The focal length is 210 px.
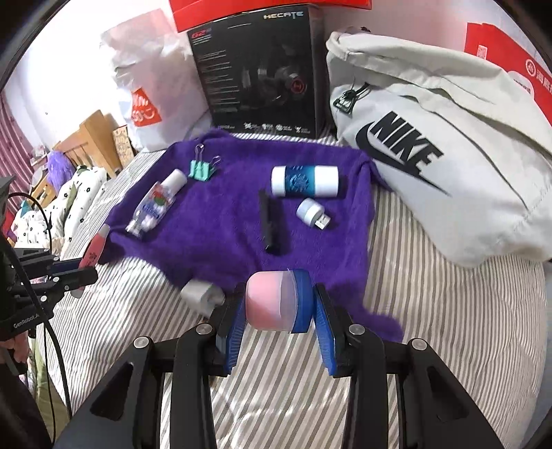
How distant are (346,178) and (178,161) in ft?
0.916

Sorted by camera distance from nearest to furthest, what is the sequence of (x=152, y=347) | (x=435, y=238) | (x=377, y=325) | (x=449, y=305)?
(x=152, y=347)
(x=377, y=325)
(x=449, y=305)
(x=435, y=238)

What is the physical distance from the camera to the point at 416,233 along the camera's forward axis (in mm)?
213

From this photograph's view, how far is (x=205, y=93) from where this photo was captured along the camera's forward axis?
0.316 metres

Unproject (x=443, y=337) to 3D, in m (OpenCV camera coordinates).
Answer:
(0.159, 0.100, 0.143)

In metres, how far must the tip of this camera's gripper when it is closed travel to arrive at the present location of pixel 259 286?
0.024

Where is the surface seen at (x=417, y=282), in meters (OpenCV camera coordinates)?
(0.140, 0.049, 0.182)

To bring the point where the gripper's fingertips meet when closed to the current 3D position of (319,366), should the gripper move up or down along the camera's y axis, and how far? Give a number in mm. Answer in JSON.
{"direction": "down", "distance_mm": 75}

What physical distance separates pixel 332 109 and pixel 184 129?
0.286 metres

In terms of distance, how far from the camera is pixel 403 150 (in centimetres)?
18.6

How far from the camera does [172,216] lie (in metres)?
0.269

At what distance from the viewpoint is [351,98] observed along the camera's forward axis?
0.778 ft

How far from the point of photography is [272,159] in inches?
11.54

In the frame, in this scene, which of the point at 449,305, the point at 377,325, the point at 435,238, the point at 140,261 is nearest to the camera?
the point at 377,325

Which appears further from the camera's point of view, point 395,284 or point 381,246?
point 381,246

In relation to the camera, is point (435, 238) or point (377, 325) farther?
point (435, 238)

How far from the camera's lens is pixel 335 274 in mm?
190

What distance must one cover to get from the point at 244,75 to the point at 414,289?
0.378 metres

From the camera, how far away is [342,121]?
27.0 centimetres

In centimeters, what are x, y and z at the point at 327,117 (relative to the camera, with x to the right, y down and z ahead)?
(8.3, -20.7, 32.6)

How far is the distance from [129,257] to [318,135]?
359mm

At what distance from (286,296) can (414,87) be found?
0.258 meters

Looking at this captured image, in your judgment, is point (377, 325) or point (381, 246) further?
point (381, 246)

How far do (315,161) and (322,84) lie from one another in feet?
0.452

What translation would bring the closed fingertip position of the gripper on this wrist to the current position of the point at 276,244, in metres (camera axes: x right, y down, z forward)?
(-0.005, -0.027, 0.083)

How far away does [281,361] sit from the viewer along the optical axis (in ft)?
0.527

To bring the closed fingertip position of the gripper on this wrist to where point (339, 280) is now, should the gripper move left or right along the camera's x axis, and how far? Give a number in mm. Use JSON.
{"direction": "right", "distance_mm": 48}
